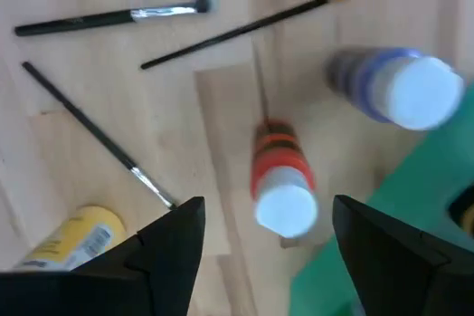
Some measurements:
Suppose the translucent green tray located at (x=467, y=136) gets nudged to the left in the picture; would it end up more centred?
Yes
To list the orange paint bottle located at (x=279, y=181) ahead of the purple bottle located at (x=394, y=83) when naming things across the image from one edge to the other, which edge, right or left, do you begin at?
Left
If the orange paint bottle located at (x=279, y=181) were nudged slightly to the right in the image, would the gap between it and the purple bottle located at (x=394, y=83) in the photo shrink?
Yes
